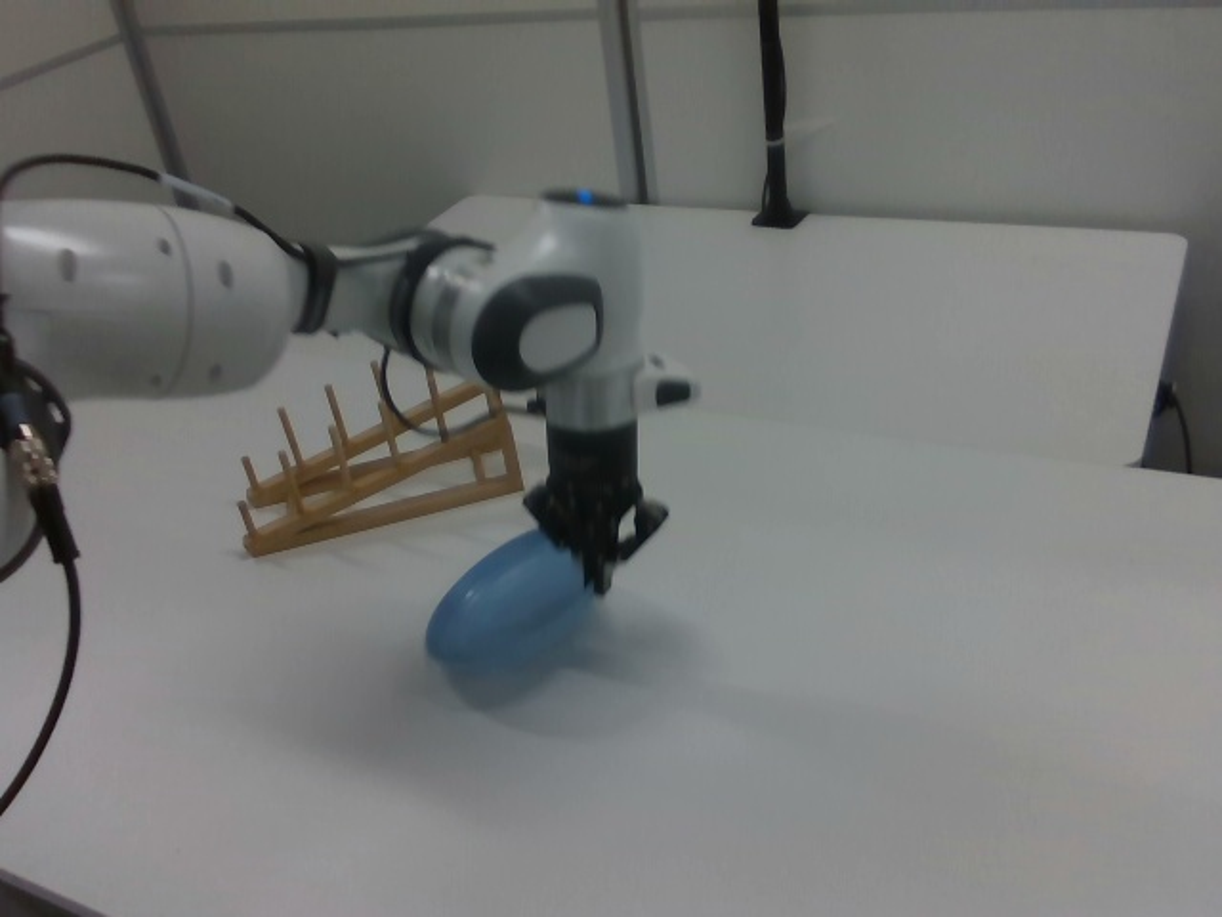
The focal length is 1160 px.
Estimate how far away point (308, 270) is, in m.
0.792
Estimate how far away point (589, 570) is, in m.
1.001
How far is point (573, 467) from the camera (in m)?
0.925
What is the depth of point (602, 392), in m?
0.888
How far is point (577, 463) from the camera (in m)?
0.923
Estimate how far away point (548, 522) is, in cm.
99.4
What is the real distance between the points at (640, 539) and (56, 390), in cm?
50.8
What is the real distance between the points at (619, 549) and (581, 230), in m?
0.284
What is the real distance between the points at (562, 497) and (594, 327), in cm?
19.2
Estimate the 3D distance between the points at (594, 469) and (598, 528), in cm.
6.7
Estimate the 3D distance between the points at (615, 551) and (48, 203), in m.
0.532
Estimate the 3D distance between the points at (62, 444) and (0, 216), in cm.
11.9
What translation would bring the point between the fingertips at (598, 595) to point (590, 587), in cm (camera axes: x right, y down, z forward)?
-0.7, -0.8, -1.4
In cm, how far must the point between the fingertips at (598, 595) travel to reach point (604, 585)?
2.0
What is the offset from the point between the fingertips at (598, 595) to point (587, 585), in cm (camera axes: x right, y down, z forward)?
-1.0, -1.0, -1.4
